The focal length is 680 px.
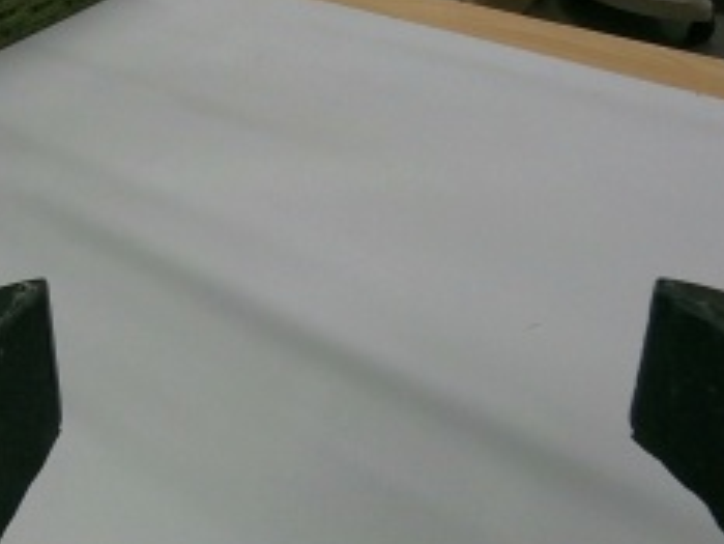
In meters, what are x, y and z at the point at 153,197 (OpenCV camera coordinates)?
(-0.106, -0.038, 0.332)

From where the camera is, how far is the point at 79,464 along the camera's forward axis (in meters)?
0.224

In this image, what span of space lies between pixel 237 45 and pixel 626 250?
0.931 feet

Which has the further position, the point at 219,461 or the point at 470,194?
the point at 470,194

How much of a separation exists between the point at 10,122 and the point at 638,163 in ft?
1.151

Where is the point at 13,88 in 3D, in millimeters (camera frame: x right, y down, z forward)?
(-223, -118, 408)

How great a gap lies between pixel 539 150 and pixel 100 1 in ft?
1.179

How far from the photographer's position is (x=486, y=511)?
22.0cm

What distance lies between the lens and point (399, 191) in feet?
1.113

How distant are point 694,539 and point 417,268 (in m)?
0.140

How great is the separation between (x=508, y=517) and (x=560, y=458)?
0.098 feet

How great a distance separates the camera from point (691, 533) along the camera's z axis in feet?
0.716

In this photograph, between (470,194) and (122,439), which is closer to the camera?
(122,439)

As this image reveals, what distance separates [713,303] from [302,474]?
0.162m

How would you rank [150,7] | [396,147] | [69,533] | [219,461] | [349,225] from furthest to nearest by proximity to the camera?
[150,7], [396,147], [349,225], [219,461], [69,533]

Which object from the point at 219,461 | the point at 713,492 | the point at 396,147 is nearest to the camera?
the point at 713,492

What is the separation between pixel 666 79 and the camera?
0.456 metres

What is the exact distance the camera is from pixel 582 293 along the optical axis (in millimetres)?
292

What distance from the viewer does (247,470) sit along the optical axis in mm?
226

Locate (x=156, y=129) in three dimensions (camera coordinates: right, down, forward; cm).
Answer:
(-11.9, -8.2, 37.8)

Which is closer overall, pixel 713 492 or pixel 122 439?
pixel 713 492

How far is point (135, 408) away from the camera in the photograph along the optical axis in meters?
0.241

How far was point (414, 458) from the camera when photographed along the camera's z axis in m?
0.233
